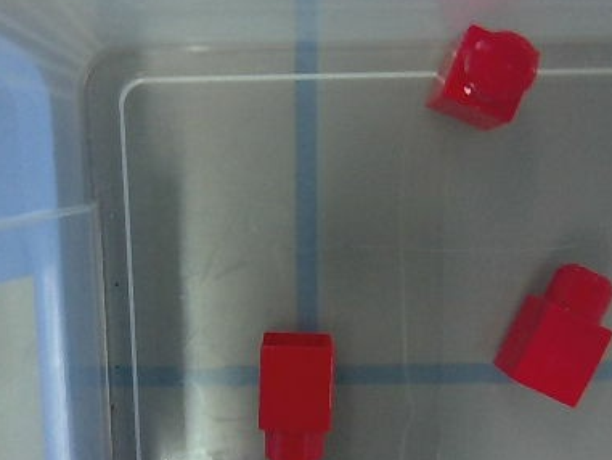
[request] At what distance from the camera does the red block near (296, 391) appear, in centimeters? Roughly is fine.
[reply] 31 centimeters.
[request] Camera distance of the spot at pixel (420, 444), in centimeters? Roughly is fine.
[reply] 35 centimeters.
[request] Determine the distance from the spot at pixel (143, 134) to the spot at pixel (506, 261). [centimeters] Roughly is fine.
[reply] 18 centimeters.
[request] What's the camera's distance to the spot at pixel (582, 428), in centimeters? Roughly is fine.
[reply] 36 centimeters.
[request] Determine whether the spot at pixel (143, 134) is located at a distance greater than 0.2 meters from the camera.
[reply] Yes.
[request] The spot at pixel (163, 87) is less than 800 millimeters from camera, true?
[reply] Yes.
